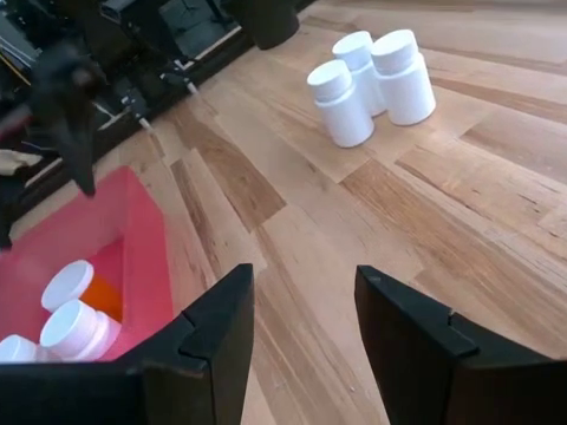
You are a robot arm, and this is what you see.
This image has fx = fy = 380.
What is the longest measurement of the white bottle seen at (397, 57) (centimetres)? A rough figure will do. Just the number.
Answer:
8
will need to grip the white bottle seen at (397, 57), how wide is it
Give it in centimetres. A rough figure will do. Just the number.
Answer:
4
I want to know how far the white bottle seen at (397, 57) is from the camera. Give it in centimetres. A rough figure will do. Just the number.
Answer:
30
